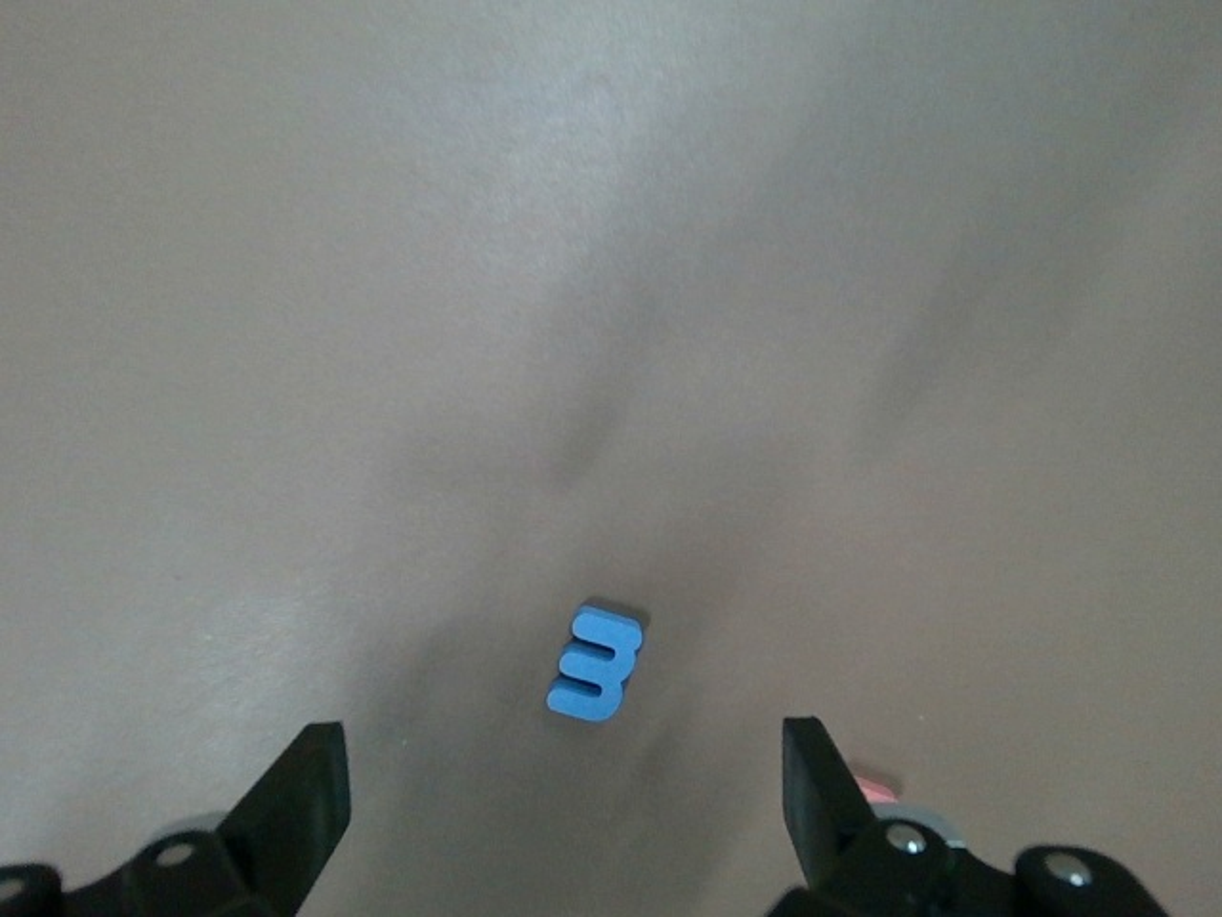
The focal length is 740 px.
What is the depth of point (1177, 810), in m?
0.28
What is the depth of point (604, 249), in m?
0.23
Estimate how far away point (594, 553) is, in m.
0.25
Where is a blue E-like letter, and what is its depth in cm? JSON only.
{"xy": [596, 663], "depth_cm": 24.3}
